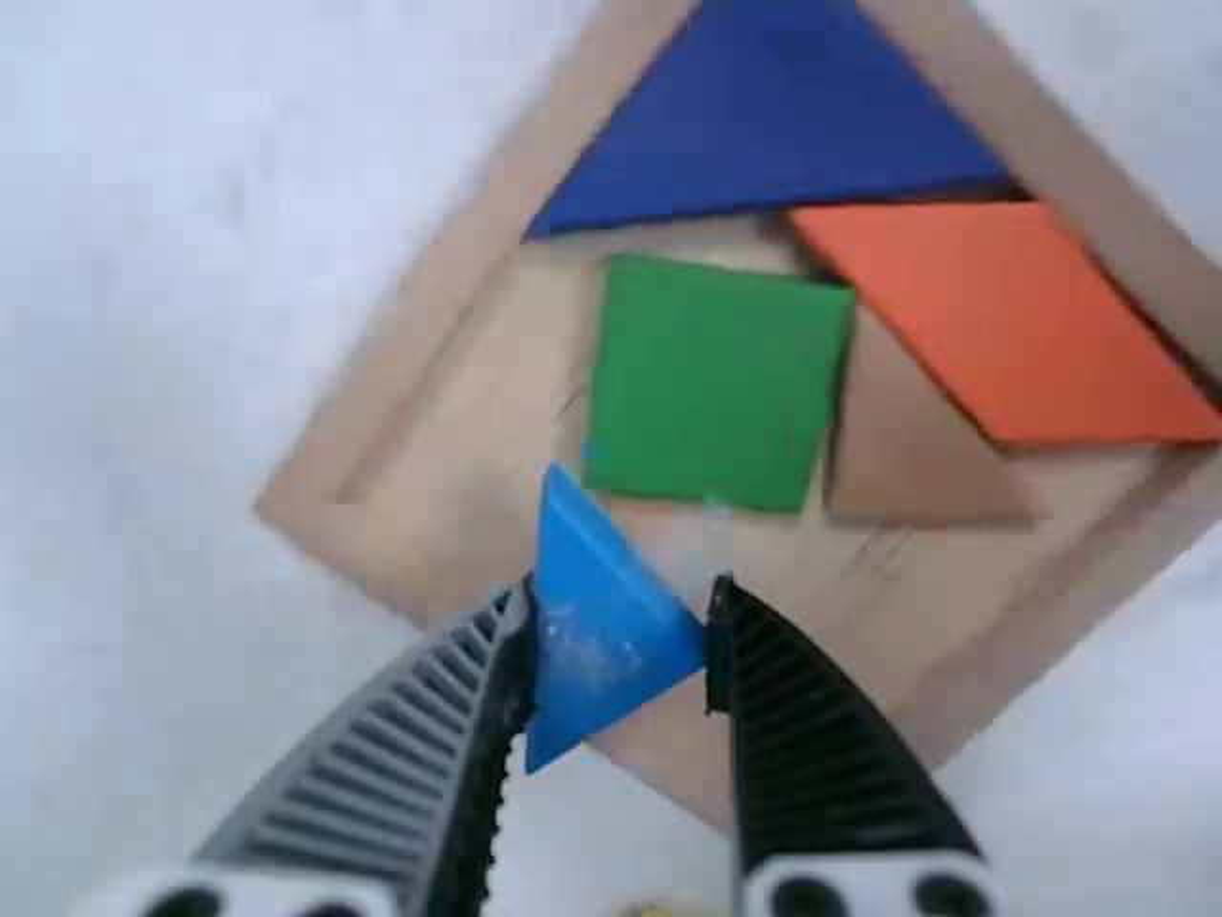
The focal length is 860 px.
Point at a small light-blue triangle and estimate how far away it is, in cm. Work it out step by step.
Location: (598, 619)
Edges: (533, 617), (699, 622)
Span in pixels = sqrt((699 - 533)**2 + (622 - 617)**2) = 166 px
Physical span ~ 2.2 cm
Depth = focal length * physical span / span in pixels = 860 * 2.2 / 166 = 11.4 cm
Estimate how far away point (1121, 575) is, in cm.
14.5
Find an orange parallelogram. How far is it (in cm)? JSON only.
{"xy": [1012, 318], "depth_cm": 12.6}
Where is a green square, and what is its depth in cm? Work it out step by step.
Location: (718, 383)
Edges: (591, 370), (838, 402)
Span in pixels = sqrt((838 - 591)**2 + (402 - 370)**2) = 249 px
Physical span ~ 3.9 cm
Depth = focal length * physical span / span in pixels = 860 * 3.9 / 249 = 13.5 cm
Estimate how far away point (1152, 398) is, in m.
0.13
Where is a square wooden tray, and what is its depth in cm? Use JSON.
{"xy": [377, 455], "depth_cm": 14.4}
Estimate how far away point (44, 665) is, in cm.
16.4
